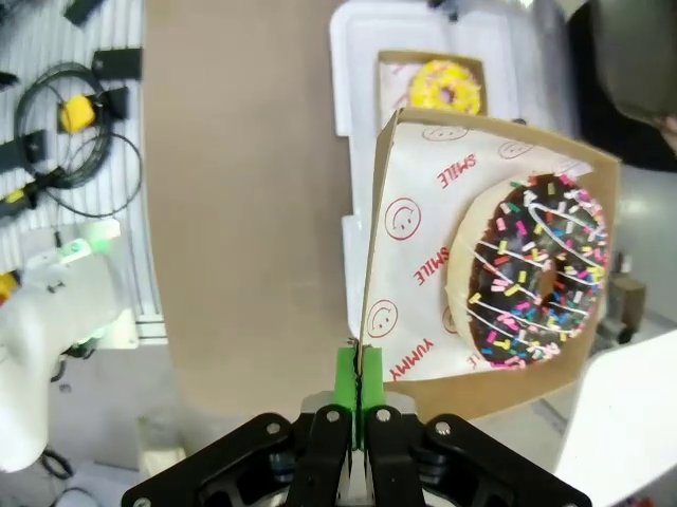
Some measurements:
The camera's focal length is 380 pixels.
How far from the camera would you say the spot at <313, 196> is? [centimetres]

Approx. 47.7 cm.

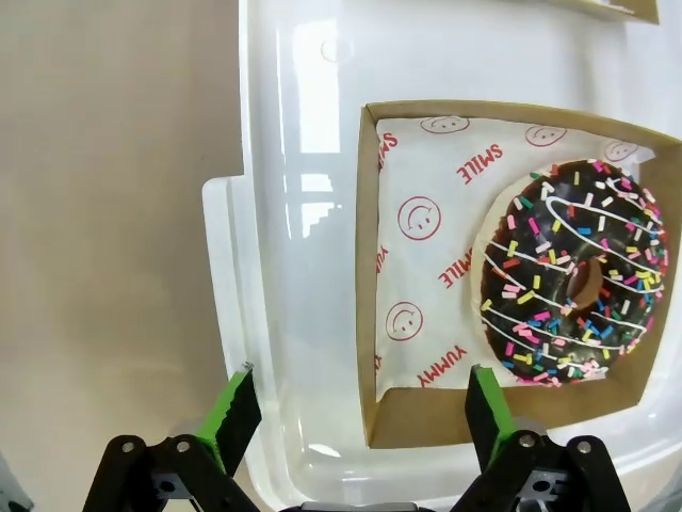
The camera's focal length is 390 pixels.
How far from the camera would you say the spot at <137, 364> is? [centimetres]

Approx. 17.8 cm.

